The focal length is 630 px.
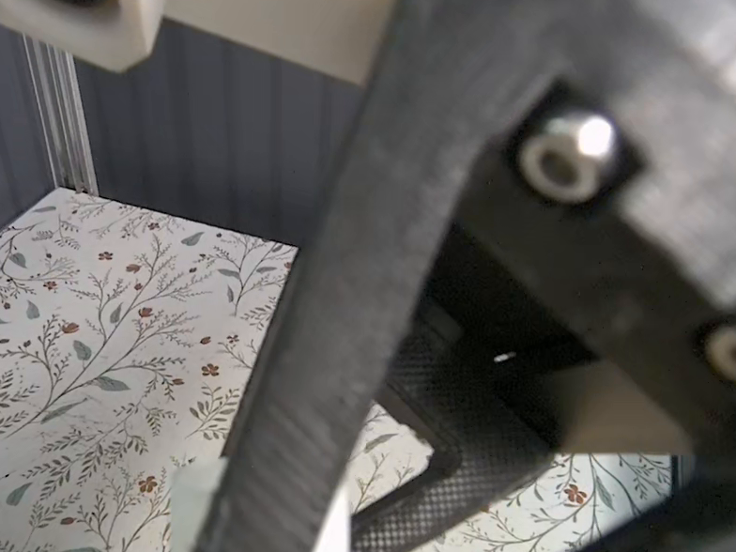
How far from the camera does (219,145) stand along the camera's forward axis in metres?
0.742

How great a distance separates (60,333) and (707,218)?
1.988ft

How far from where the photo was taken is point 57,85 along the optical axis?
749 millimetres

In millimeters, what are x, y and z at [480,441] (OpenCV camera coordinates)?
(22, 32, 132)

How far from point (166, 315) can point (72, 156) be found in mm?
323

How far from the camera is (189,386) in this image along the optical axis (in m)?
0.534

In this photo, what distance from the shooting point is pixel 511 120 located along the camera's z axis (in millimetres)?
55

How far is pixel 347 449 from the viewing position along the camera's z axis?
5.5cm

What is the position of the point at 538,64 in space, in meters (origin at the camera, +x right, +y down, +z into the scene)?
(0.012, -0.015, 0.055)

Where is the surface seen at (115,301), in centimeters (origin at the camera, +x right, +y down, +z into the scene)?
(-25.8, 2.4, 61.3)

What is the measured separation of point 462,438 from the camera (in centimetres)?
13.2

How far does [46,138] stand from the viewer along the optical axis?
30.57 inches

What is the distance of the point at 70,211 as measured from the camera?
28.80 inches

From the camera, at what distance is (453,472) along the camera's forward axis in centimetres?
13.0
